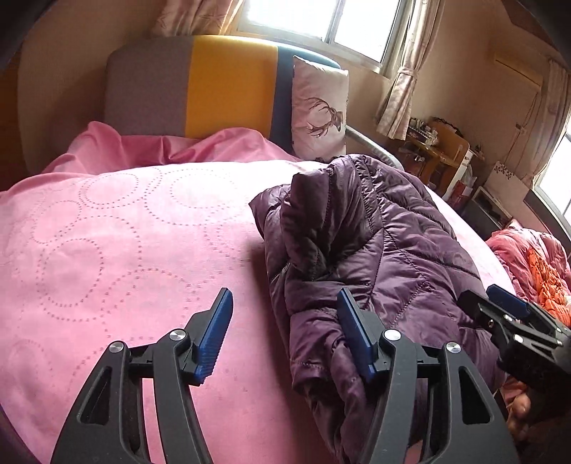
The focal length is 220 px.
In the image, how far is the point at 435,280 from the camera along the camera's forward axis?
0.12 m

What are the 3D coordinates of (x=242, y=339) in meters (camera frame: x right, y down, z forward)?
(-0.036, 0.082, 0.166)

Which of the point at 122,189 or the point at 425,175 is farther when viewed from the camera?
the point at 425,175

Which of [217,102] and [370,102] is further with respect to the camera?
[370,102]

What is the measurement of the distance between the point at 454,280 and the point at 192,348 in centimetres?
16.8

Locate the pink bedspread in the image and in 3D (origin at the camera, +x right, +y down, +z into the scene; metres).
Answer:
(107, 250), at (-0.201, 0.012, 0.188)

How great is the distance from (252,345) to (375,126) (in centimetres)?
177.4

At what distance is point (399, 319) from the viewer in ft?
0.36

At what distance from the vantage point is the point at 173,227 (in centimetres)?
23.8

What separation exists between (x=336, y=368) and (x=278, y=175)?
1.137ft

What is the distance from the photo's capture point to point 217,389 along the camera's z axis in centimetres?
13.0

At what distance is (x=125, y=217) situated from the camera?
229mm

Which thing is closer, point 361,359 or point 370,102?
point 361,359

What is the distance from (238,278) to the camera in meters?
0.21

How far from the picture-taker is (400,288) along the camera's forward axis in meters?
0.12

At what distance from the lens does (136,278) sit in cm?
17.8

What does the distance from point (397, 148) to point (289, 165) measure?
1659mm

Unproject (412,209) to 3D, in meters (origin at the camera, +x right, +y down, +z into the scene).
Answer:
(0.120, -0.029, 0.184)
